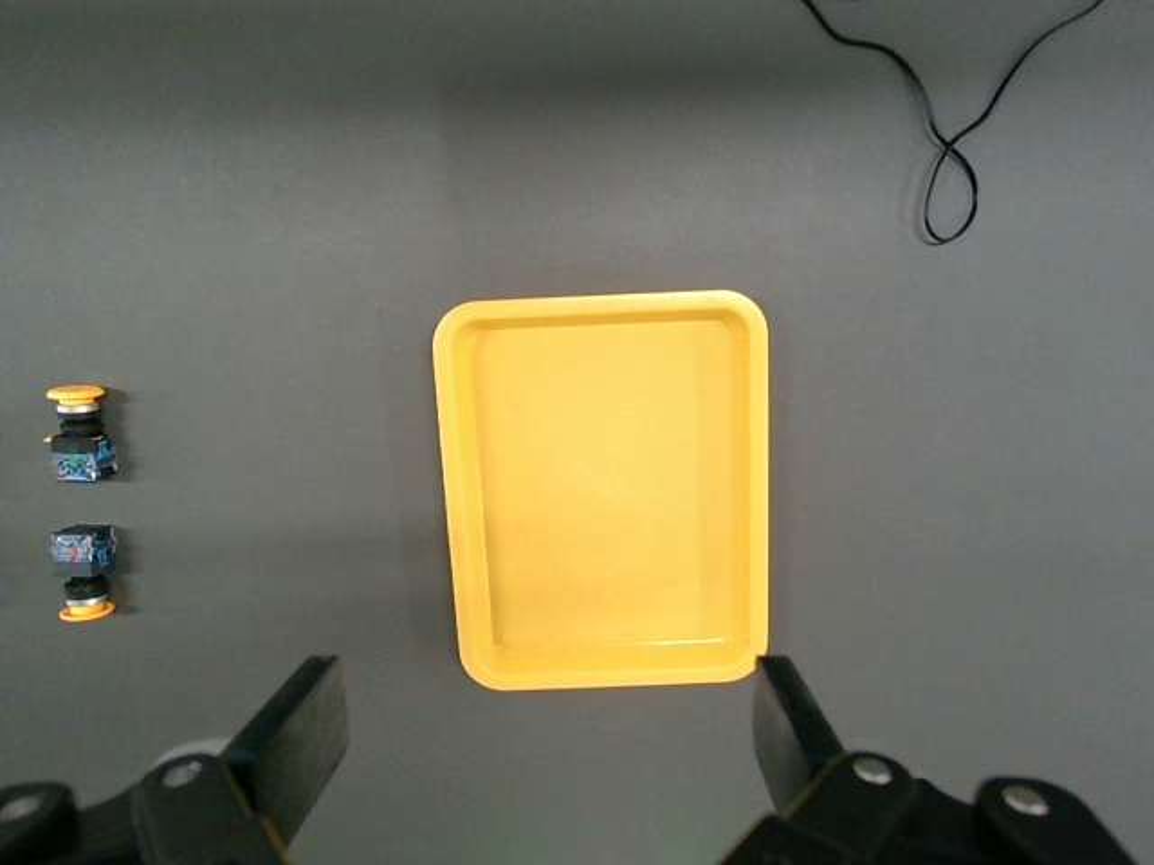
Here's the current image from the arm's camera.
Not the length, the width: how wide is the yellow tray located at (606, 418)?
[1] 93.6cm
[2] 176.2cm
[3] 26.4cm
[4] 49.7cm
3

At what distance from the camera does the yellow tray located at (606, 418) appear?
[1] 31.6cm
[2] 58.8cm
2

